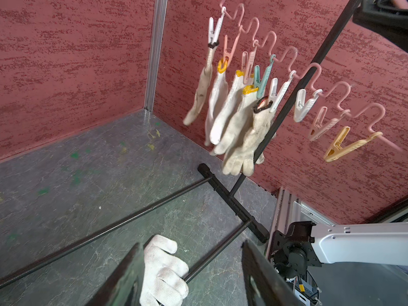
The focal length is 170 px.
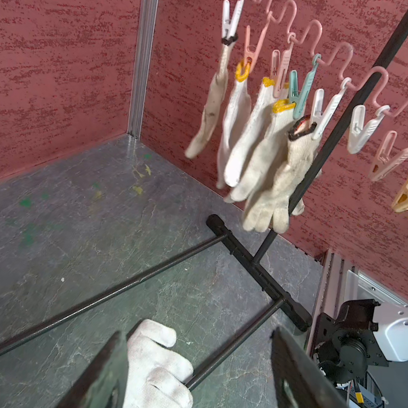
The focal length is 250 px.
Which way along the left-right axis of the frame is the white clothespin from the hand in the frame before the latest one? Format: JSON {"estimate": "right"}
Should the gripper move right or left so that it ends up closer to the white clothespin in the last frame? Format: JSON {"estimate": "right"}
